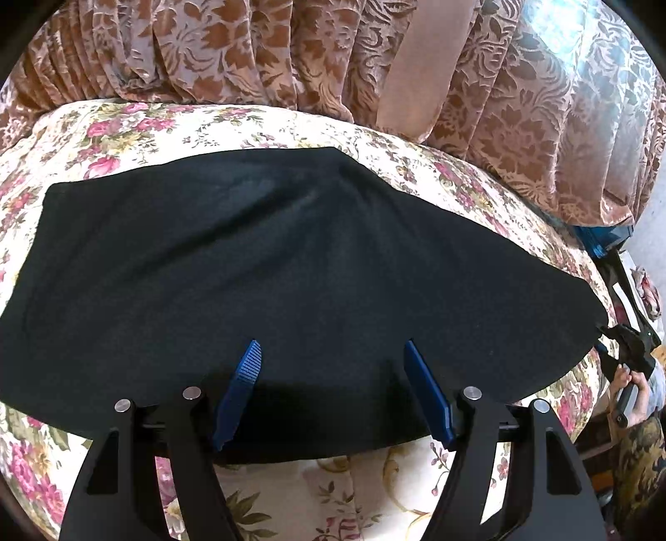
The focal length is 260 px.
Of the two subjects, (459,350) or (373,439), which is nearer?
(373,439)

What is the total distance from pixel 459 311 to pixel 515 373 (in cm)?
7.6

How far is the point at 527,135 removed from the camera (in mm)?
386

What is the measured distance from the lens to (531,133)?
1.232 ft

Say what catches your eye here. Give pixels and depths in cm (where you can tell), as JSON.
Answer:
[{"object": "brown patterned curtain", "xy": [249, 54]}, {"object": "flowered bedspread", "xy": [175, 129], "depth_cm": 25.7}]

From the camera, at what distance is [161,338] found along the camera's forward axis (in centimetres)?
11.4

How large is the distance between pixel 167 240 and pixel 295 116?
1.099 ft

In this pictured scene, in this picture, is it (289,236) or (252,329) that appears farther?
(289,236)

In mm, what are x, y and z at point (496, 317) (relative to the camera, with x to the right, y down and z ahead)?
(137, 33, 183)

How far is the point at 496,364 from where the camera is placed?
6.26 inches

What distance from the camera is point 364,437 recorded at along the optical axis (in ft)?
0.372

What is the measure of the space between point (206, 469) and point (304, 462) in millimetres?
84

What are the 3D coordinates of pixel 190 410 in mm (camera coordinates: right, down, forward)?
(-44, 41, 63)

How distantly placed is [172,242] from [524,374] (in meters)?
0.288

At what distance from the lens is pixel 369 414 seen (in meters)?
0.120

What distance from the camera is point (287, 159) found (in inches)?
7.96

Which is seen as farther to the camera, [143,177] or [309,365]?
[143,177]

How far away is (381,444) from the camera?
0.371ft
